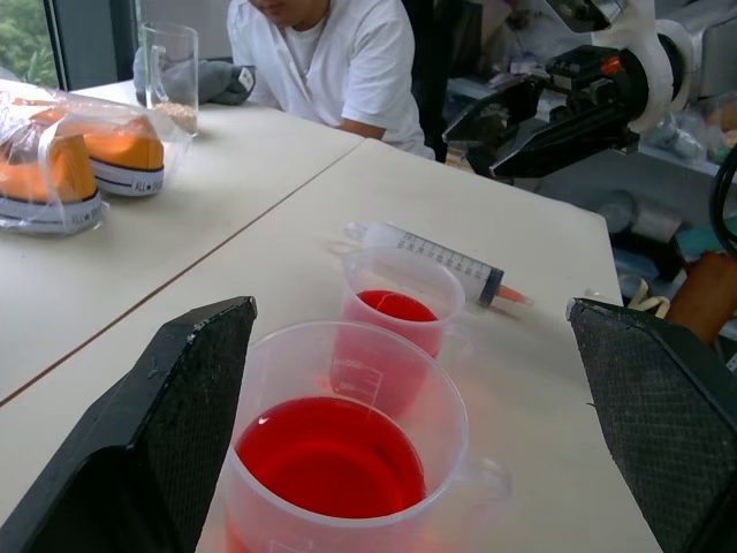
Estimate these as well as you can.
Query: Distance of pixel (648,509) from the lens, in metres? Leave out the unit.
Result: 0.072
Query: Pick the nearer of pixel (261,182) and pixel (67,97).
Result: pixel (67,97)
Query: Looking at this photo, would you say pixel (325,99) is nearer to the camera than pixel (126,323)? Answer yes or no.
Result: no
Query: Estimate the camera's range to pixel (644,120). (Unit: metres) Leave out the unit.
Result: 0.280
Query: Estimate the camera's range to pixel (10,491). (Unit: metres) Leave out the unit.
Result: 0.212
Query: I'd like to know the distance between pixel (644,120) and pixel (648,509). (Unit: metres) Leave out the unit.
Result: 0.280
